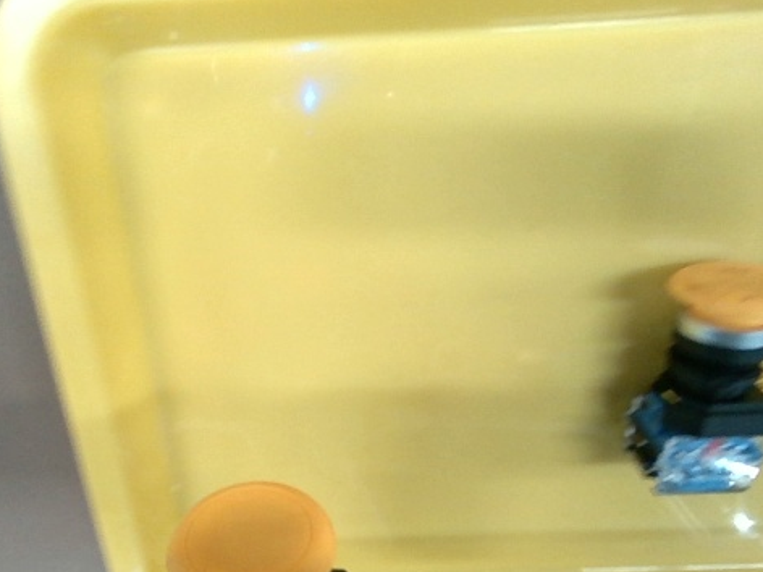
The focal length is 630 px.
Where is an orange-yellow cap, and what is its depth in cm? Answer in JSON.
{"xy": [252, 551], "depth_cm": 14.1}
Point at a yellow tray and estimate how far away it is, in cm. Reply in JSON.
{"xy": [356, 239], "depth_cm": 21.5}
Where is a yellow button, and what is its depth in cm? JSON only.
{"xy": [733, 296], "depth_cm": 19.3}
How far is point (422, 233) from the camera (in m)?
0.213
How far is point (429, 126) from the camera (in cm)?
19.8
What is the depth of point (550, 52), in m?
0.187
